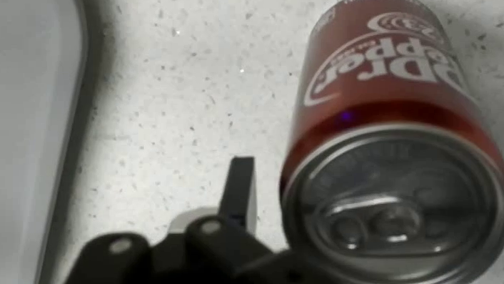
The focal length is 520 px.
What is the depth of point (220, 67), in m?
0.224
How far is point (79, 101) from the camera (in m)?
0.238
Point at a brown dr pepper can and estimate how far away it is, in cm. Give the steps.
Location: (395, 187)
Edges: (289, 145), (489, 135)
Apparent size = √((489 − 289)² + (145 − 135)²) = 200 px
True size ≈ 4.8 cm
Distance from the camera = focal length × true size ÷ apparent size = 520 × 4.8 ÷ 200 = 12.5 cm
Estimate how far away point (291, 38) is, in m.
0.214
